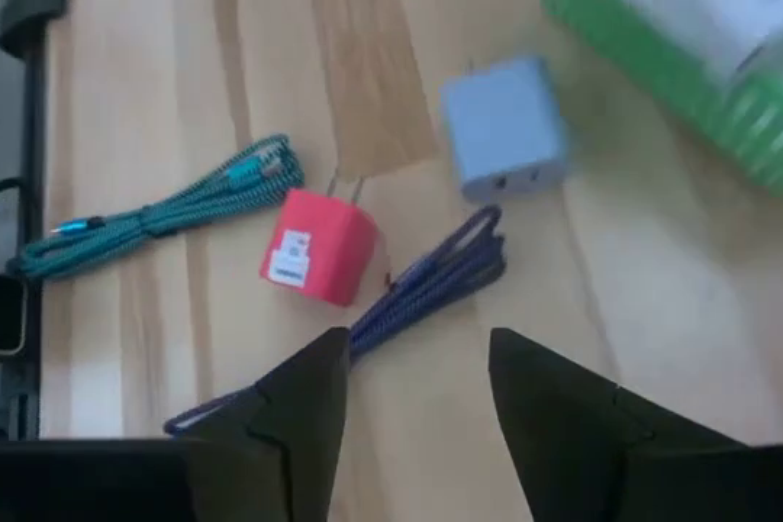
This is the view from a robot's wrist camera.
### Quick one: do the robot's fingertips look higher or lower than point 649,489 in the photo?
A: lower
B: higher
B

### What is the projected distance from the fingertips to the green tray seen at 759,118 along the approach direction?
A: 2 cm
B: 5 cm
B

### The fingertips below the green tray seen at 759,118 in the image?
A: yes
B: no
A

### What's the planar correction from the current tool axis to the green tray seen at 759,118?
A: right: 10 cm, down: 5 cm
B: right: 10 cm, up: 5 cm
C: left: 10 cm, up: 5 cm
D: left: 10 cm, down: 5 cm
B

